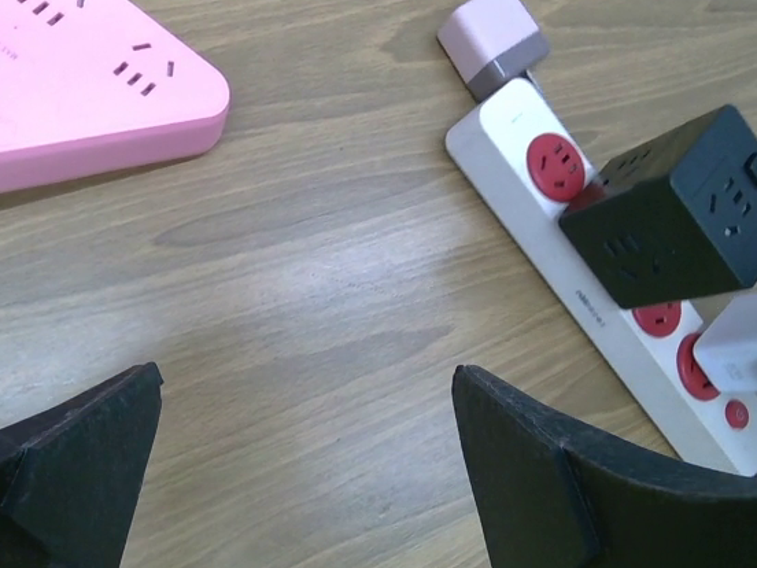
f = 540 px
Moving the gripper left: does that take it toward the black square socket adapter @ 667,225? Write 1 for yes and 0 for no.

0

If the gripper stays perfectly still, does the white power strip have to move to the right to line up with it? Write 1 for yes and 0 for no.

0

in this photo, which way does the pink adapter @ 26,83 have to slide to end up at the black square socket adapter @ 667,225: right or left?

Right

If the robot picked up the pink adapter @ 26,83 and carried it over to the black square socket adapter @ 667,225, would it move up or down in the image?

Down

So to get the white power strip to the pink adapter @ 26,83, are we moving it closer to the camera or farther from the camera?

Closer

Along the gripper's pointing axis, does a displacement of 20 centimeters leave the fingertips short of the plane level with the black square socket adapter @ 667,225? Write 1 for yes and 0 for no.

0

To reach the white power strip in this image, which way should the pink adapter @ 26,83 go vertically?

Down

